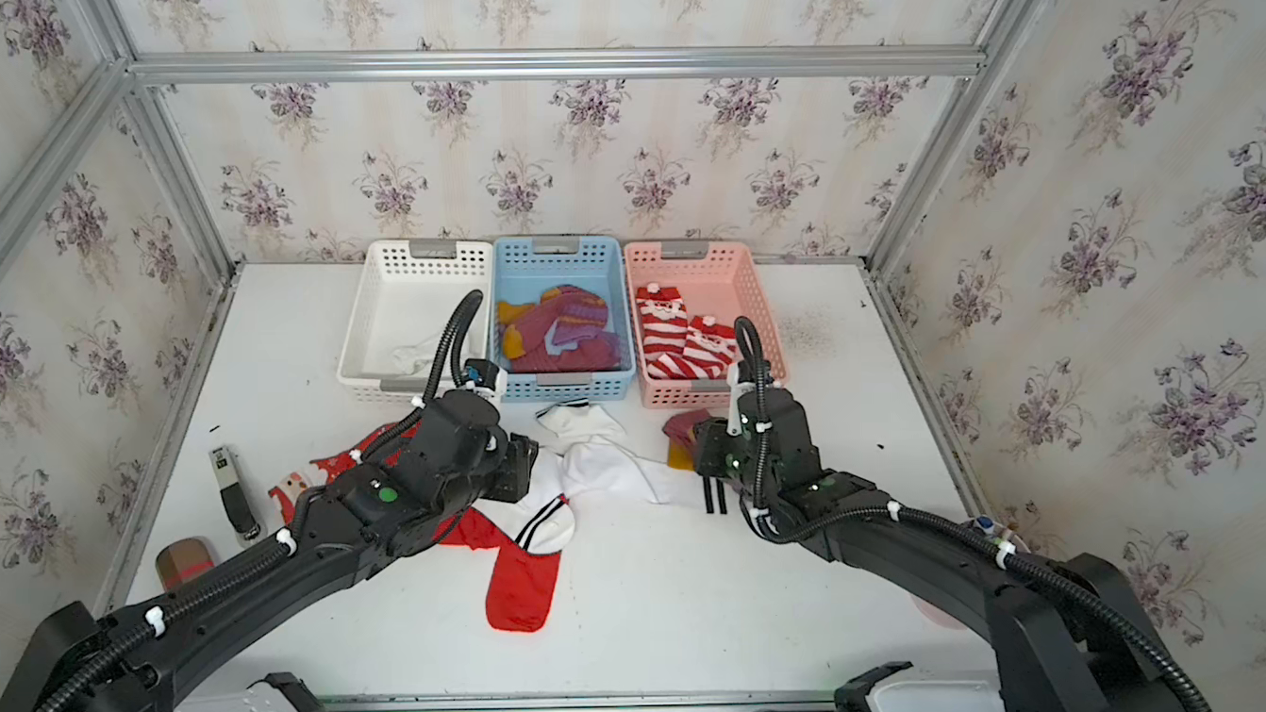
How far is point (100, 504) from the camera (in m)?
0.920
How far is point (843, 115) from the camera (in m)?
1.065
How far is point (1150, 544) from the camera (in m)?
0.753
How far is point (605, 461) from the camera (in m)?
0.953
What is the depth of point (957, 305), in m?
1.071
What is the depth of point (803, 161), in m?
1.128
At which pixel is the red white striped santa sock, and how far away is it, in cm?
(664, 307), 113.0 cm
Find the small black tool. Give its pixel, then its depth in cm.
(224, 467), 92.1 cm
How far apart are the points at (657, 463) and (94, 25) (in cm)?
93.8
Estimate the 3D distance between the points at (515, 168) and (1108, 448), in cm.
87.0
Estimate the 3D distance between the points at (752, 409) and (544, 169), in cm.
59.0
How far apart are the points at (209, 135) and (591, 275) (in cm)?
64.4
